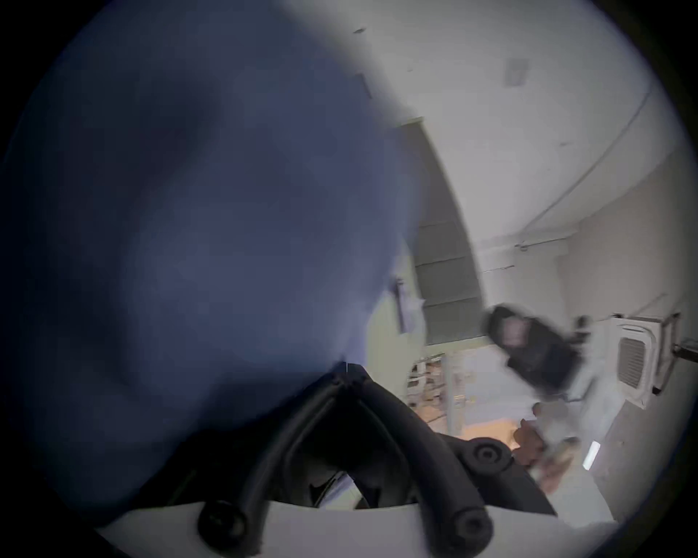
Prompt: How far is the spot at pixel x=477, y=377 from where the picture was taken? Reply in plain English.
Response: 10.2 ft from the camera.

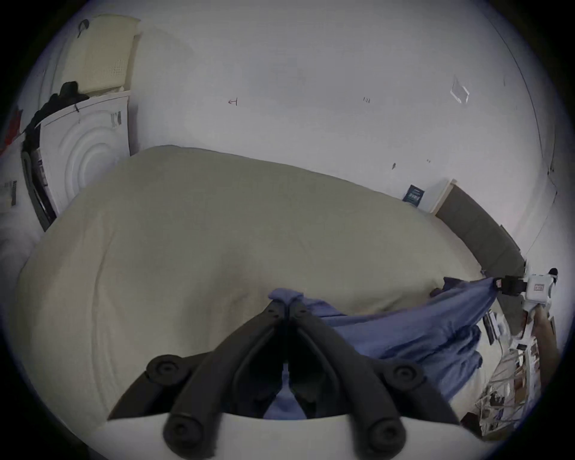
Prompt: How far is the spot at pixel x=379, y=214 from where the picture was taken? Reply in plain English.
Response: 2.2 ft from the camera.

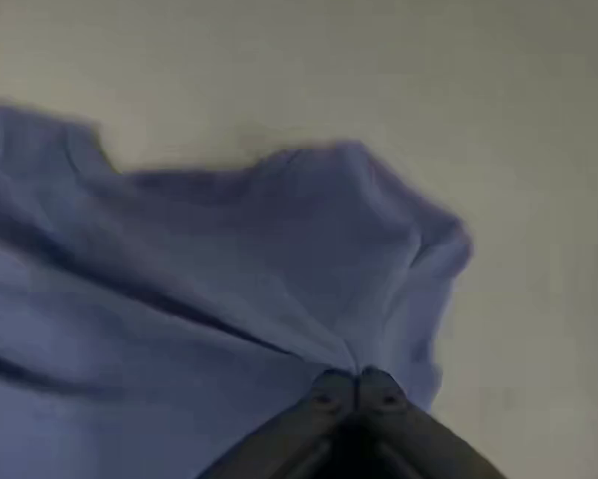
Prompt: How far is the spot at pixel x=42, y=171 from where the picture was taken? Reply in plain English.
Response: 0.8 ft from the camera.

